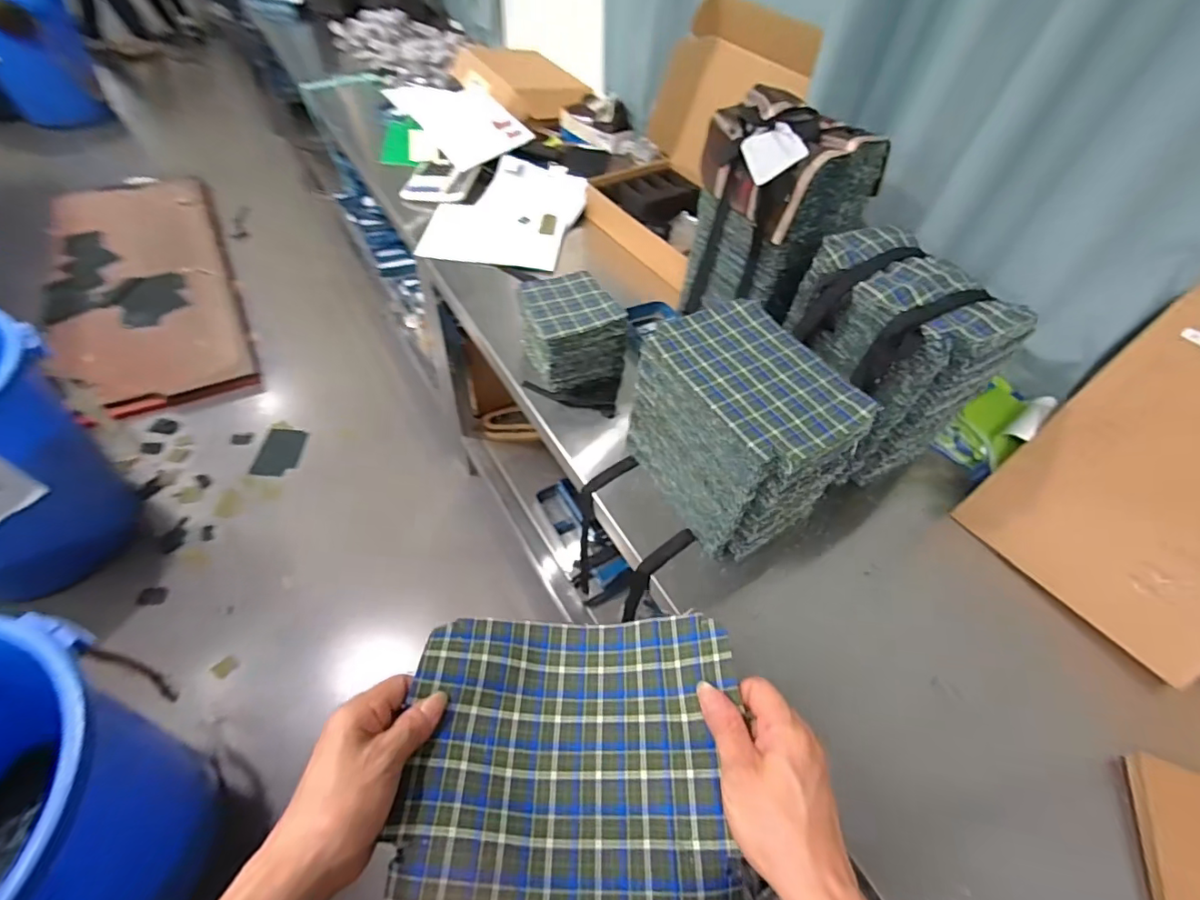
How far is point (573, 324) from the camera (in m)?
0.85
